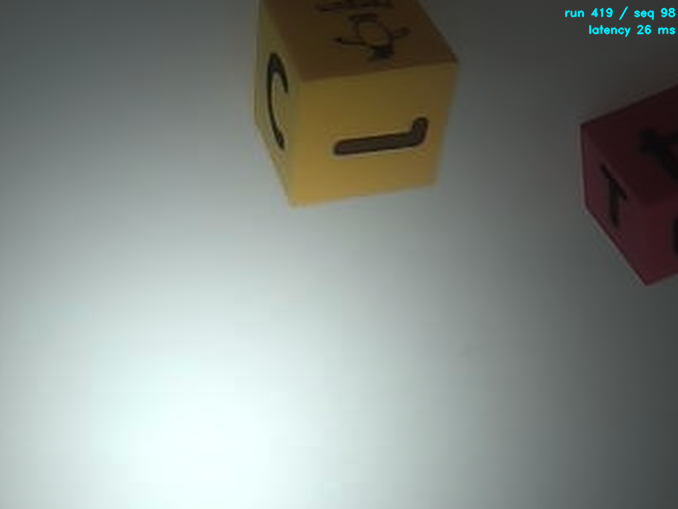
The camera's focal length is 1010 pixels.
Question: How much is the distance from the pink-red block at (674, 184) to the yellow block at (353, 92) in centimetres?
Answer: 15.0

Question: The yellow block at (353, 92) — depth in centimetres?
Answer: 30.2

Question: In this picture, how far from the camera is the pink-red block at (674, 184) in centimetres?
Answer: 38.9

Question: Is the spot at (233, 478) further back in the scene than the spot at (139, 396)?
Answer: Yes.

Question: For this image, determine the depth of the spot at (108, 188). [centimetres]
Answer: 36.3

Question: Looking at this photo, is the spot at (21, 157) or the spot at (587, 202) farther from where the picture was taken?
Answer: spot at (587, 202)

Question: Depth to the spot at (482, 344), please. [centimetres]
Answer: 51.2

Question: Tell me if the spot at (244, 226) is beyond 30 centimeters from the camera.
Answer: Yes.

